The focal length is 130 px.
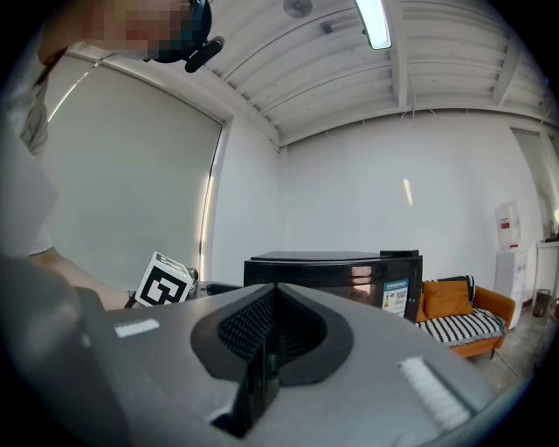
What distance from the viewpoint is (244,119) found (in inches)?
59.27

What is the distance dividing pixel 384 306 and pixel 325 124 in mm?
2146

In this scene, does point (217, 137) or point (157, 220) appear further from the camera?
point (217, 137)

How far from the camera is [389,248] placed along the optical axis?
114.4cm

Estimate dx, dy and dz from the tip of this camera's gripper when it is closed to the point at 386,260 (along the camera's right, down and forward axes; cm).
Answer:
(21.4, 2.4, 9.9)

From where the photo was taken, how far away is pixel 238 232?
4.377 ft

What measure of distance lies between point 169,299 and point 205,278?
116.5 cm

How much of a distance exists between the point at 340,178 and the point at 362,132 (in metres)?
0.768

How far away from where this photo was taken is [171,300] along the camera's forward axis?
13.4 centimetres

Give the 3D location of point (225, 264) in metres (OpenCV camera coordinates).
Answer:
(-0.487, 0.412, 1.164)

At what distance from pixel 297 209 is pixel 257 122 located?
54.85 inches

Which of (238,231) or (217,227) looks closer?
(217,227)

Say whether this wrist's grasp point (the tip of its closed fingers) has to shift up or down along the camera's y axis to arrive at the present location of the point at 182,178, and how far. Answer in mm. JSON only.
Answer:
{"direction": "up", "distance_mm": 453}

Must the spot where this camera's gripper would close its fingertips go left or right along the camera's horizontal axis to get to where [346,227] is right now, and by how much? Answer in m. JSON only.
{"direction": "right", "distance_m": 0.811}

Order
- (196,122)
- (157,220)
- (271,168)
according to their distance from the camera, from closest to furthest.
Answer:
(157,220)
(196,122)
(271,168)

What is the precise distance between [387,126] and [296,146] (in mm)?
1393

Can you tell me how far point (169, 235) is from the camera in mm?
960

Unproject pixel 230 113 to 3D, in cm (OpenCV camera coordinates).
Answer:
(-59.0, -132.1, 133.6)

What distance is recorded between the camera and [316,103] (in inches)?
55.85

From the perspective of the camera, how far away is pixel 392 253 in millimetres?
264

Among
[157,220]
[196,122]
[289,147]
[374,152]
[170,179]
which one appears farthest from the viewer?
[289,147]

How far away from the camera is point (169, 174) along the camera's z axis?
38.67 inches

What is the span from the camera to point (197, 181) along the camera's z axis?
47.77 inches

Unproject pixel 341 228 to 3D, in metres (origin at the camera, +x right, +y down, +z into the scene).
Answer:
(0.753, 0.096, 1.487)

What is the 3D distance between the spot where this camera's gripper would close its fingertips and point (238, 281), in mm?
1342

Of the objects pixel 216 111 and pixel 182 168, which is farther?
pixel 216 111

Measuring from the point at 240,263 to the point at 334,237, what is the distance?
1113 millimetres
